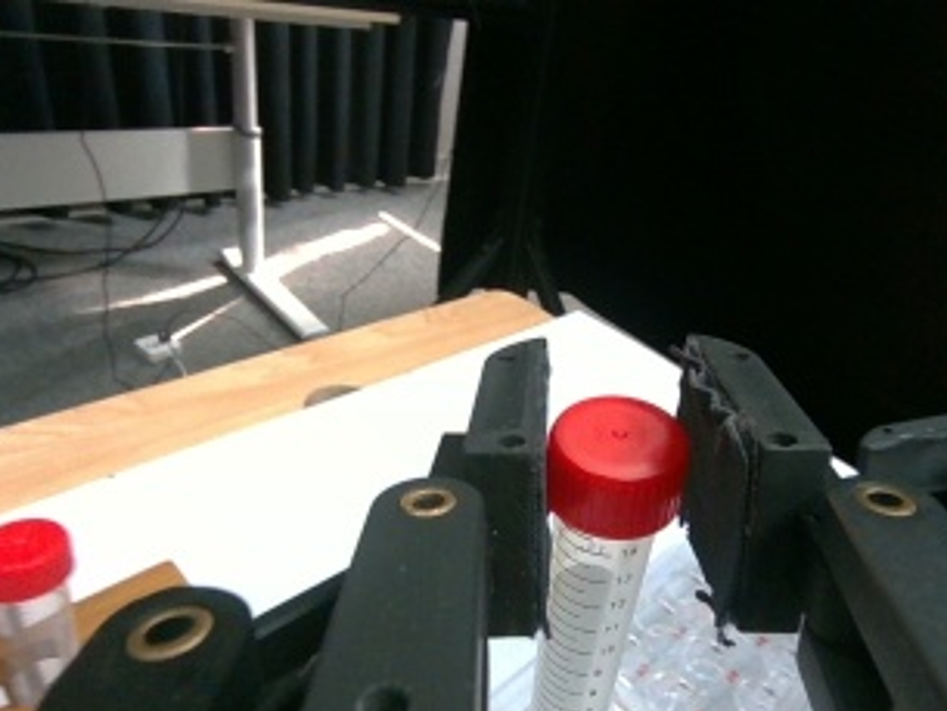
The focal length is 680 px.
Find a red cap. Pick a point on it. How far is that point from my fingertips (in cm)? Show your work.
Where the fingertips would meet: at (614, 412), depth: about 11.2 cm
Red cap: at (23, 551), depth: about 16.8 cm
Ahead = object depth - fingertip depth = 16.8 - 11.2 = 5.6 cm
Right of the fingertips: about -14.4 cm
Down from the fingertips: about 3.8 cm
Total distance = sqrt(ahead^2 + right^2 + down^2) = sqrt(5.6^2 + (-14.4)^2 + 3.8^2) = 15.9 cm
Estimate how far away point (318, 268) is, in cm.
186.4
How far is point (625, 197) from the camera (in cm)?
138.3
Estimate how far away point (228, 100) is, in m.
1.909
